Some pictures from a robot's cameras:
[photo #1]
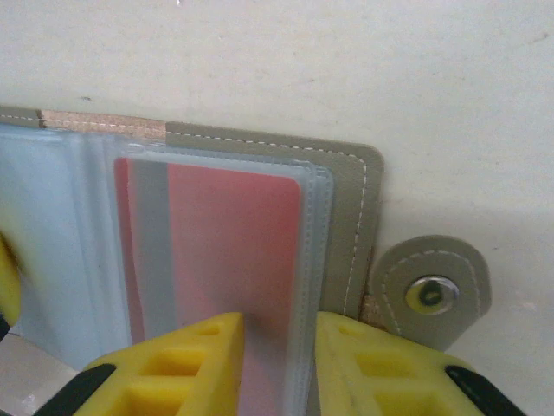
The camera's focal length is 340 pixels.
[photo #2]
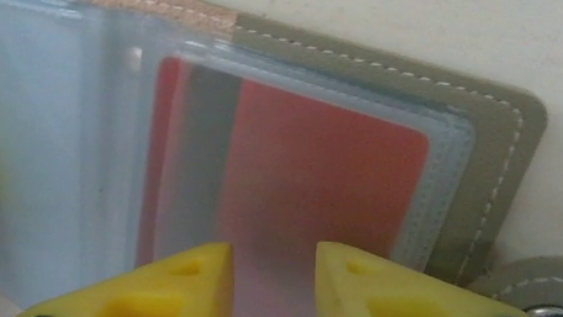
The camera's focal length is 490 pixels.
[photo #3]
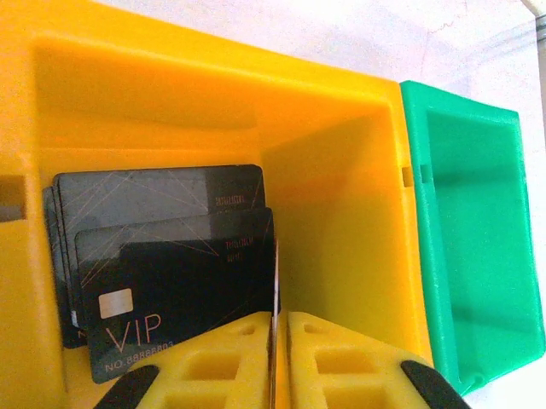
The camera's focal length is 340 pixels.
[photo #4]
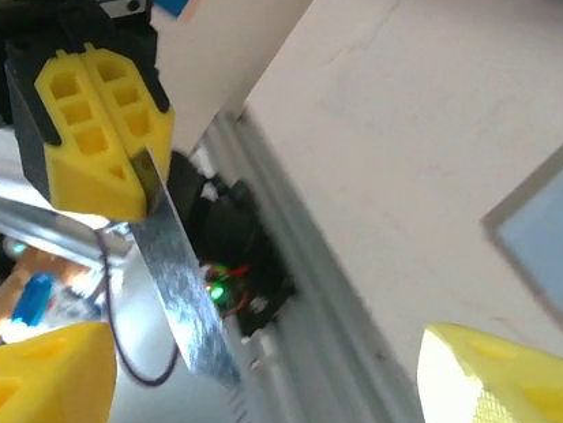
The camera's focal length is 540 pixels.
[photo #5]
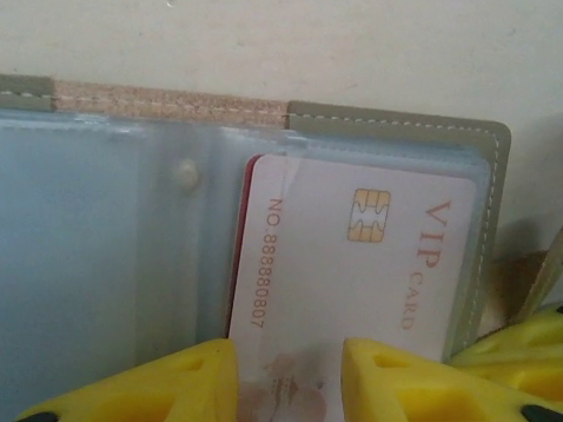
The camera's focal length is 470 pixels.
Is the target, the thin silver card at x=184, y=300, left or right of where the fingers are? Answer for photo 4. Left
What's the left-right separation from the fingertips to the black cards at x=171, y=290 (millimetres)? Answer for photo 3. Left: 41 millimetres
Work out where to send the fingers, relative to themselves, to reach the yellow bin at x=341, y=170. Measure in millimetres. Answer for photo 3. Right: 24 millimetres, up: 29 millimetres and forward: 50 millimetres
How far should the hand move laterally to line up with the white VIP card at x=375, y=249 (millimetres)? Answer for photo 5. Right: 18 millimetres
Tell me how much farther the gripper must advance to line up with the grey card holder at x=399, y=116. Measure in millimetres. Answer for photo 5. About 33 millimetres
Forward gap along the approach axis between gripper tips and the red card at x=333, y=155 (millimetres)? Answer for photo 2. About 11 millimetres
